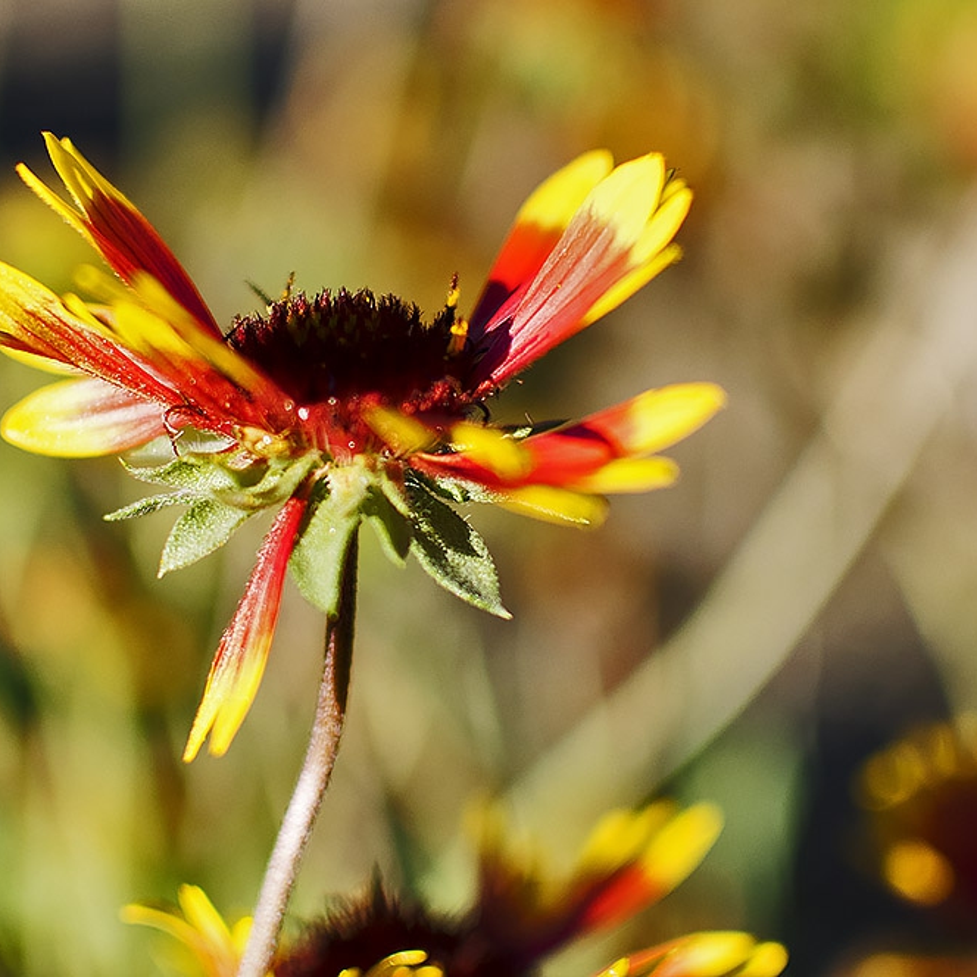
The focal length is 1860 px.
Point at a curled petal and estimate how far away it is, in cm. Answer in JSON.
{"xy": [244, 639], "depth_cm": 13.4}
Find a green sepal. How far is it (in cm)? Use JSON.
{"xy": [452, 549], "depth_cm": 13.8}
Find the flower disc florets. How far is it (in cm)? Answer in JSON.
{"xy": [353, 356], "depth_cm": 15.4}
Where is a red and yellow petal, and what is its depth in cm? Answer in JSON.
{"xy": [586, 452], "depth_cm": 13.7}
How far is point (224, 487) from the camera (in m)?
0.140
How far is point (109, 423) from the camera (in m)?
0.153
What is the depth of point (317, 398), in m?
0.148
